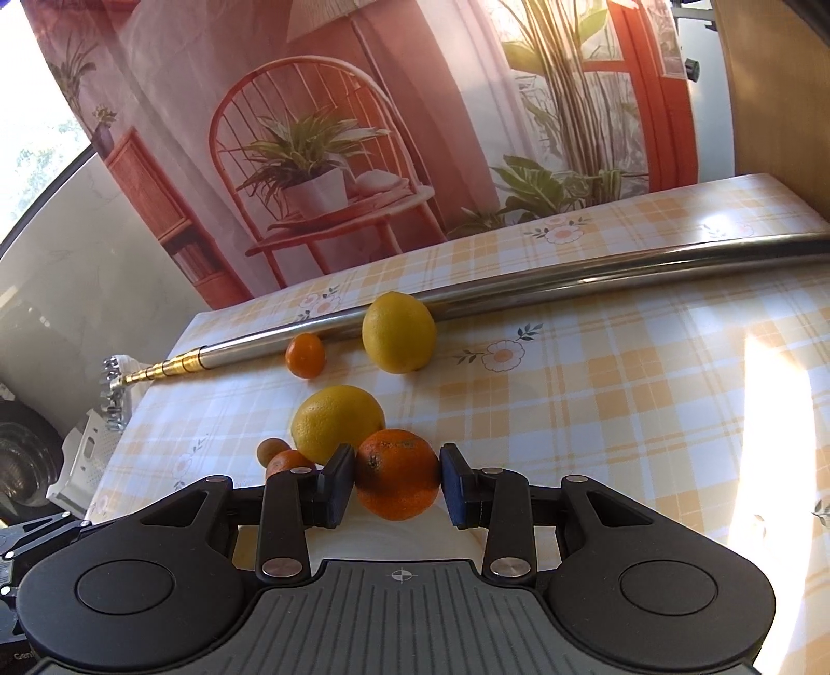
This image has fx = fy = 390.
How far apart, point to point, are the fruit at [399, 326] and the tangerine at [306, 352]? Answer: 104 mm
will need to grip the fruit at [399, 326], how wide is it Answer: 54 mm
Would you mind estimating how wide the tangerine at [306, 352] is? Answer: 36 mm
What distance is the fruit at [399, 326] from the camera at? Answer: 267 mm
